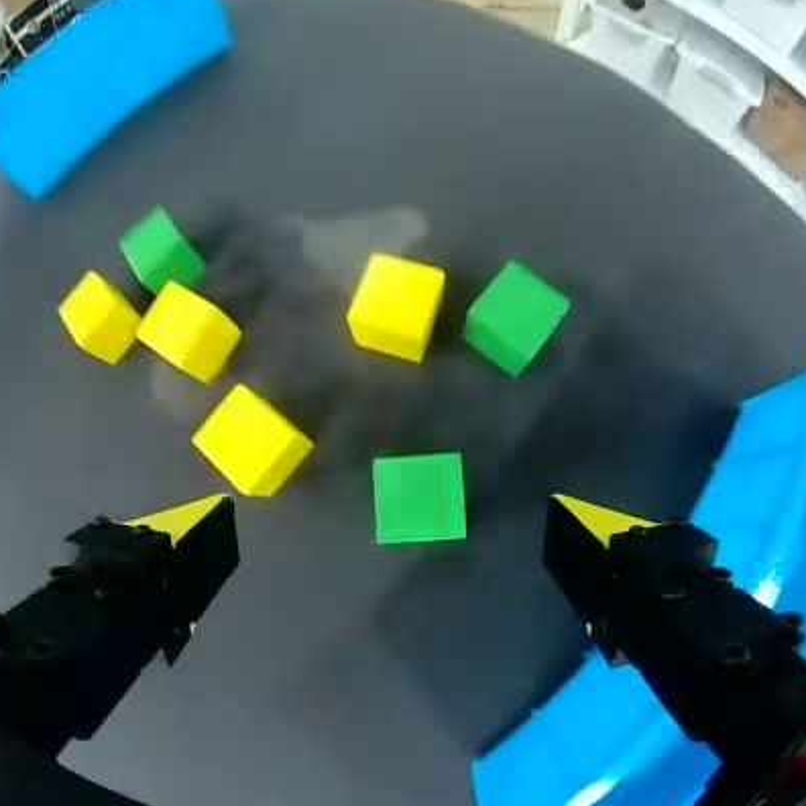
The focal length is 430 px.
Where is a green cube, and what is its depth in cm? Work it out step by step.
Location: (517, 314)
Opposite edges: (486, 354), (542, 279)
Size in the image = sqrt((542 - 486)^2 + (354 - 279)^2) = 94 px
Real size ≈ 3.7 cm
Depth = focal length * real size / size in the image = 430 * 3.7 / 94 = 16.9 cm
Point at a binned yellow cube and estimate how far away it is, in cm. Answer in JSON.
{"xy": [186, 330], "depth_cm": 16.0}
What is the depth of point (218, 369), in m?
0.183
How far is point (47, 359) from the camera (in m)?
0.194
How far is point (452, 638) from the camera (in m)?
0.142
